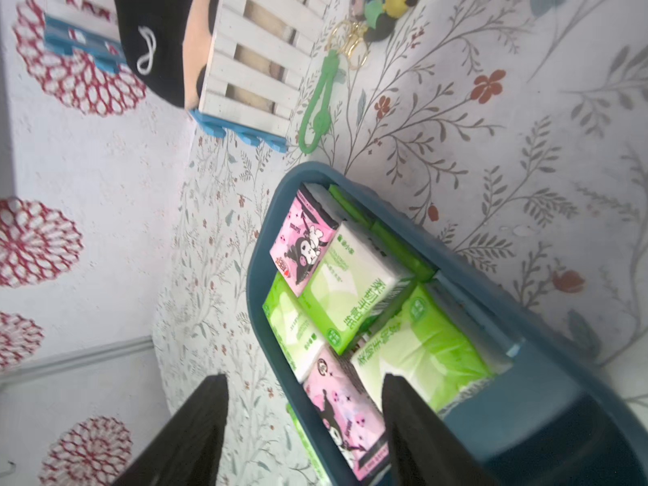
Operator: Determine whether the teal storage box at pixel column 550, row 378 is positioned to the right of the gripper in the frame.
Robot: Yes
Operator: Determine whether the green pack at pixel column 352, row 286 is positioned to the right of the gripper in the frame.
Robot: Yes
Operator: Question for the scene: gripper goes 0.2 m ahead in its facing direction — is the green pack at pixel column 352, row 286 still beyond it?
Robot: No
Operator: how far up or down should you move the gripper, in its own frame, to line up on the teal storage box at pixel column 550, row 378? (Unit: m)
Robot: It's 0.042 m down.
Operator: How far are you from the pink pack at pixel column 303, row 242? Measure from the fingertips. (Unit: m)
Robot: About 0.124 m.
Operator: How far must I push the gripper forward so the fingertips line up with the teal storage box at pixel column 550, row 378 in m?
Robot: About 0.038 m, forward only.
